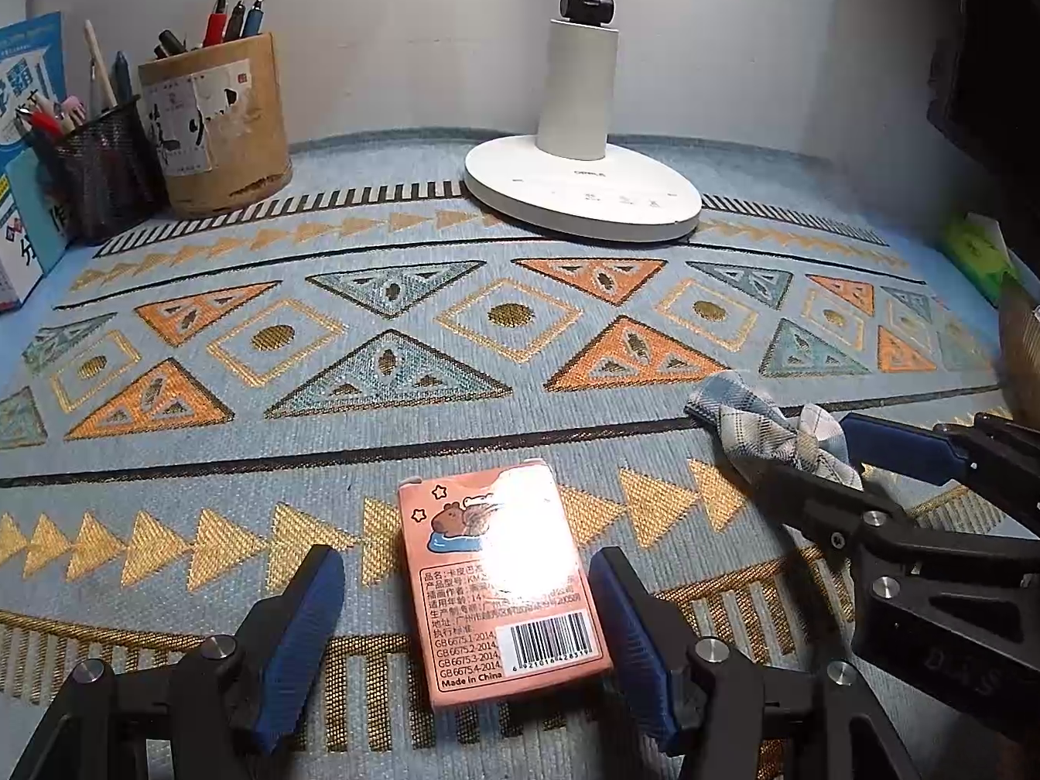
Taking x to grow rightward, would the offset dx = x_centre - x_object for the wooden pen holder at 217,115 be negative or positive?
positive
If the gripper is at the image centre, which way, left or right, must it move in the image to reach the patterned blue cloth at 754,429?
right
